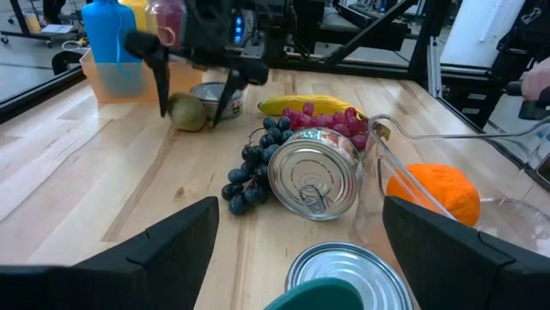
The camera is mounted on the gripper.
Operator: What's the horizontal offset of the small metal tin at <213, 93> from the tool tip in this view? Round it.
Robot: It's 4 in to the left.
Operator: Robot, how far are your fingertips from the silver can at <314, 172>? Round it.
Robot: It measures 6 in.
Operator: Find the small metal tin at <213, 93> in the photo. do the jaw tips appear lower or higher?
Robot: In the photo, the jaw tips appear lower than the small metal tin at <213, 93>.
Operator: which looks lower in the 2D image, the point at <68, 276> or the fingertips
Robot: The point at <68, 276> is lower in the 2D image.
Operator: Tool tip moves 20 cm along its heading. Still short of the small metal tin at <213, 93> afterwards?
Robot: yes
